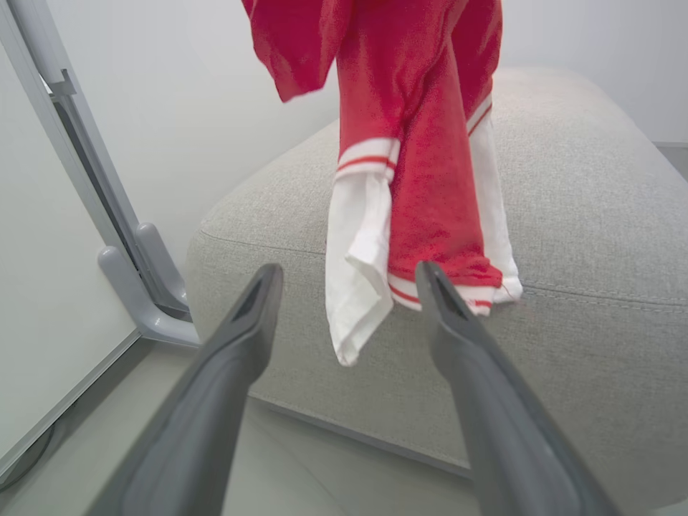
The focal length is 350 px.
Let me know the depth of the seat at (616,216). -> 10.6 inches
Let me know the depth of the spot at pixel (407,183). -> 6.7 inches
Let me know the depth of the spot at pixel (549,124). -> 16.7 inches
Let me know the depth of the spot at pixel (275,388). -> 16.8 inches
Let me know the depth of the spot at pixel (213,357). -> 3.0 inches
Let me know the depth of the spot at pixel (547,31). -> 36.8 inches
